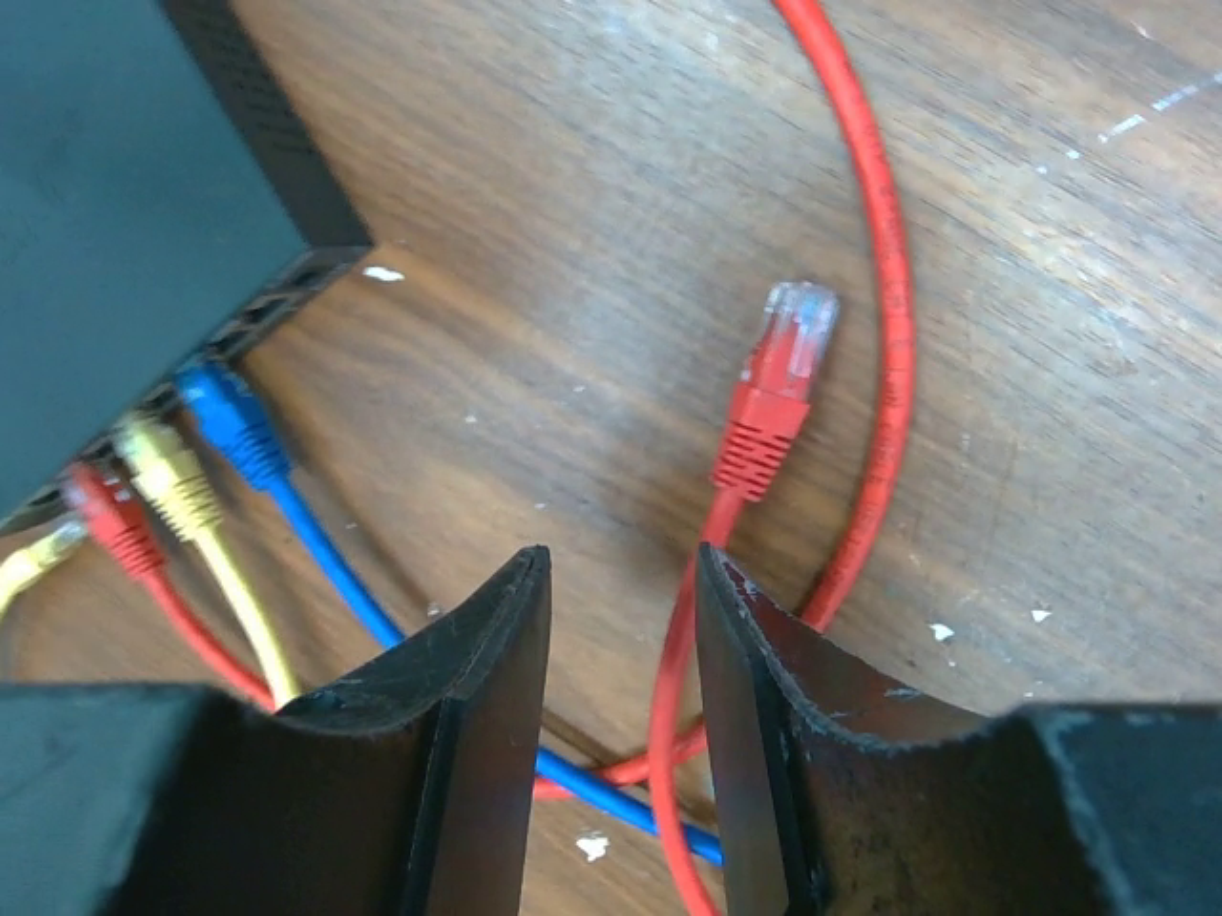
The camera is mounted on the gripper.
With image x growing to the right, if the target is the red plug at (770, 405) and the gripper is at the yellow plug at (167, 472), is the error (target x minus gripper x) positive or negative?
Positive

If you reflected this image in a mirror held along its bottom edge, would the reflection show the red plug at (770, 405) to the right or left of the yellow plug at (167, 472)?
Right

